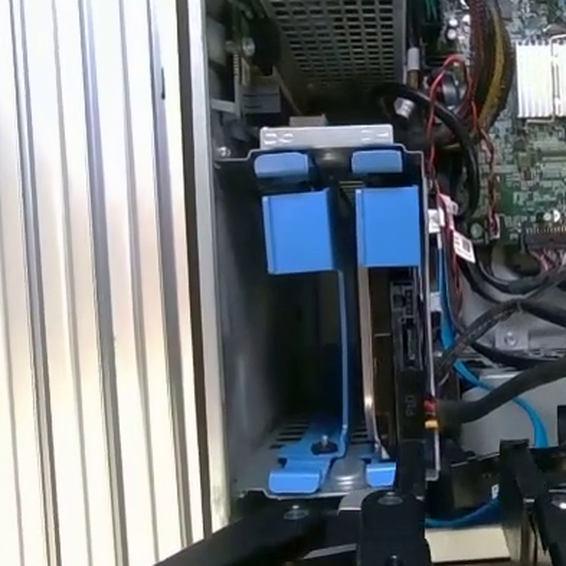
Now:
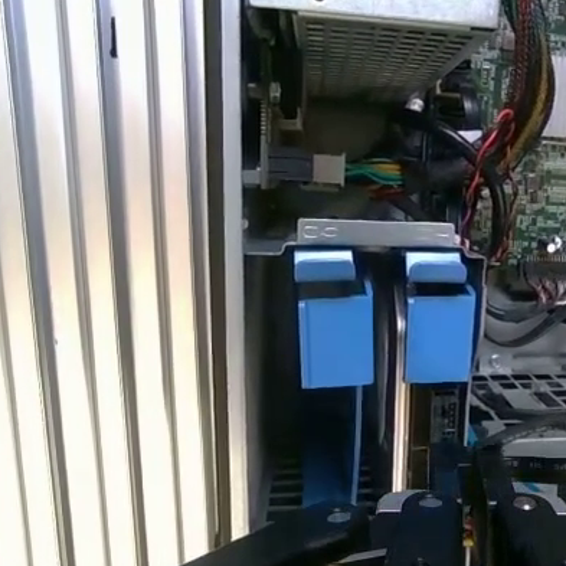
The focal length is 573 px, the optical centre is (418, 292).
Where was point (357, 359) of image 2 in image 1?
[316, 245]
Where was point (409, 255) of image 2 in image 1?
[355, 153]
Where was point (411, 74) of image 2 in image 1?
[374, 45]
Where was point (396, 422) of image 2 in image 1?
[362, 314]
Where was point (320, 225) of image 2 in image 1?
[279, 133]
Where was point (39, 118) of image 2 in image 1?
[104, 147]
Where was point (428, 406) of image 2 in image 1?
[388, 296]
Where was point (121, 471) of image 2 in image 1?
[167, 456]
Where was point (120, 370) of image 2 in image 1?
[166, 360]
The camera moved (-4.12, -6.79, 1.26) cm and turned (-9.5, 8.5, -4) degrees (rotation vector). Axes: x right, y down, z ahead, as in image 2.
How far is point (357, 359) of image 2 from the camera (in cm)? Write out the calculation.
Same point in image 1: (316, 245)
Lens distortion: small
Corrected for the turn = (316, 245) rotated by (9.5, -8.5, 4) degrees = (228, 132)
Parallax in y = 132 − 359 = -227 px
Pixels from centre = 132 − 292 = -160 px
Depth = (focal length × move down − pixels from centre × move ahead) ÷ parallax = (573 × (-6.79) − (-160) × 1.26) ÷ (-227) = (-3890.67 − (-201.6)) ÷ (-227) = -3689.07 ÷ (-227) = 16.3 cm
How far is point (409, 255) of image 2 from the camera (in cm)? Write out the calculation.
Same point in image 1: (355, 153)
Lens distortion: small
Corrected for the turn = (355, 153) rotated by (9.5, -8.5, 4) degrees = (275, 34)
Parallax in y = 34 − 255 = -221 px
Pixels from centre = 34 − 292 = -258 px
Depth = (focal length × move down − pixels from centre × move ahead) ÷ parallax = (573 × (-6.79) − (-258) × 1.26) ÷ (-221) = (-3890.67 − (-325.08)) ÷ (-221) = -3565.59 ÷ (-221) = 16.1 cm
